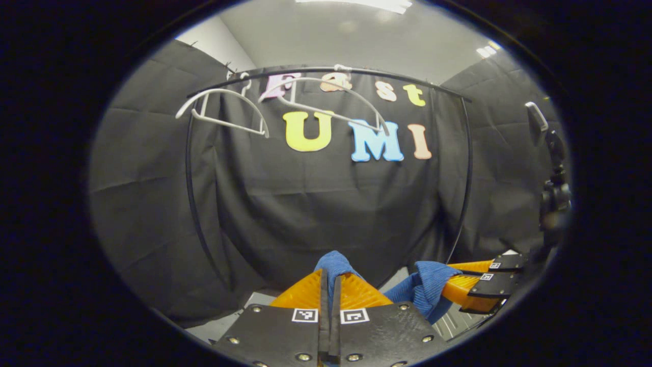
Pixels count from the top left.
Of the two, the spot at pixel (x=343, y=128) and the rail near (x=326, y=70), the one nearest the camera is the rail near (x=326, y=70).
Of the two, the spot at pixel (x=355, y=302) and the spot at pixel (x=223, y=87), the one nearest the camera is the spot at pixel (x=355, y=302).
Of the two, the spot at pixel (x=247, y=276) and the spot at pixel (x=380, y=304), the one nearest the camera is the spot at pixel (x=380, y=304).
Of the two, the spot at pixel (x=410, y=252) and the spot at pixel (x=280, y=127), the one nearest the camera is the spot at pixel (x=280, y=127).
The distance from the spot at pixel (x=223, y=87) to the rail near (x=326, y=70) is 1053 mm.
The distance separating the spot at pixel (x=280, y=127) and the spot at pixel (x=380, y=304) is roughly 1054 mm.
